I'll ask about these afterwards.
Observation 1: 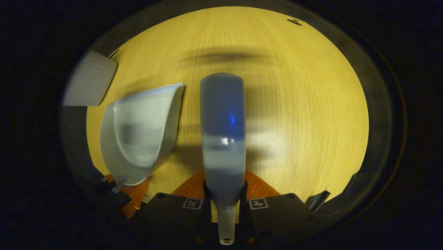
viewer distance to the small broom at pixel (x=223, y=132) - 3.1in.
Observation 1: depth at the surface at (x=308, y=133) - 5.0in.
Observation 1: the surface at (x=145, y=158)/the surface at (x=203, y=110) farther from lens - The surface at (x=145, y=158).
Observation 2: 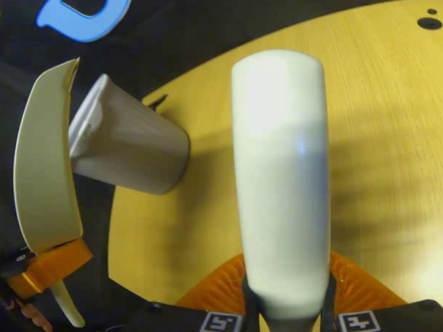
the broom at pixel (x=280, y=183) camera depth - 3.2in.
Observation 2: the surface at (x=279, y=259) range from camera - 3.4in.
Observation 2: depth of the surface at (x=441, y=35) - 8.4in.
